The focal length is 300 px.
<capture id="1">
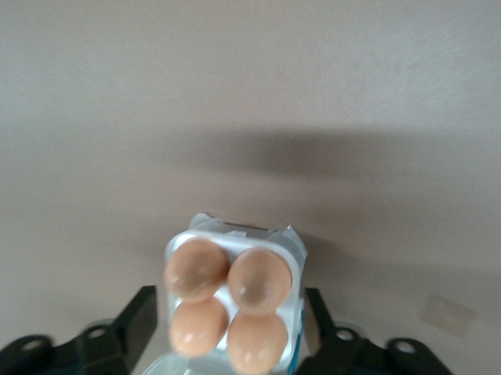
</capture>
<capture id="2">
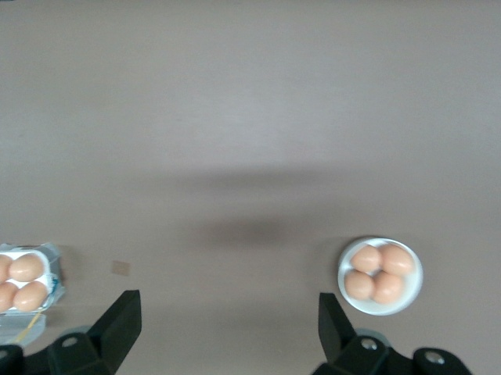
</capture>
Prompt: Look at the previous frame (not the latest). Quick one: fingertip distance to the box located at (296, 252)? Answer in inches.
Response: 2.5 in

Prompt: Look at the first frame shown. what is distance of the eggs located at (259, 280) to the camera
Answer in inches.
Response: 7.2 in

